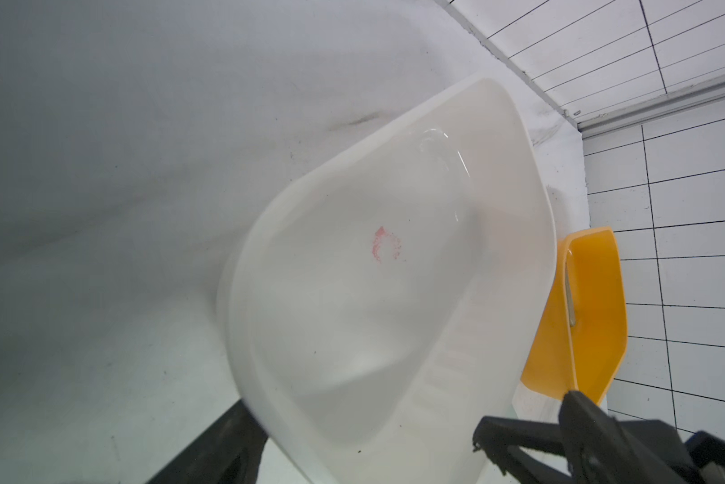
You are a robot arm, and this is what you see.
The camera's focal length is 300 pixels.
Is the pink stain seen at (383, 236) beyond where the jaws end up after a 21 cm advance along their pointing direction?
no
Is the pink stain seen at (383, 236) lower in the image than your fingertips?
no
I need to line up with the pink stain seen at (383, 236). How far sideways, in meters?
left by 0.015
